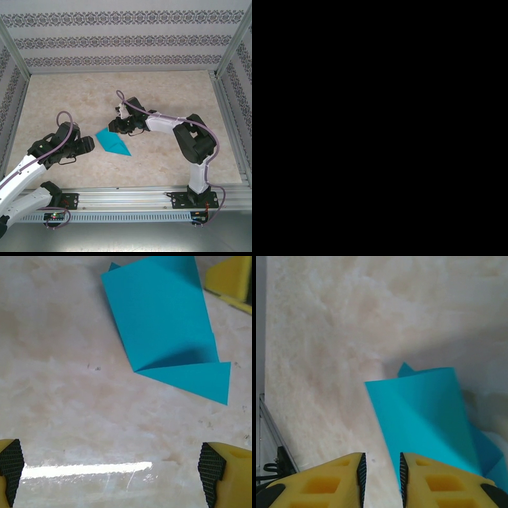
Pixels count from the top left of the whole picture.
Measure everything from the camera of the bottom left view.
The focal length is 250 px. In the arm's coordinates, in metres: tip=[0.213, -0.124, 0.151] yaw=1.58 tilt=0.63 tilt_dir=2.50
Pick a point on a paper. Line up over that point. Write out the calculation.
Paper: at (164, 321)
Where the gripper would land: (47, 404)
Offset right in the image ≈ 0.109 m
Offset up in the image ≈ 0.079 m
Image right, in the arm's axes = (cos(yaw), sin(yaw)) = (cos(1.58), sin(1.58)) = (-0.009, 1.000)
Image up, in the arm's axes = (-sin(yaw), cos(yaw)) = (-1.000, -0.009)
Move = offset right * image right + offset up * image up = 0.109 * (-0.009, 1.000) + 0.079 * (-1.000, -0.009) = (-0.080, 0.108) m
New position = tip + move = (0.213, -0.124) + (-0.080, 0.108) = (0.133, -0.016) m
Distance to move = sqrt((-0.080)^2 + 0.108^2) = 0.134 m
Lined up before the move (within 0.02 m)? 0.134 >= 0.02, so no
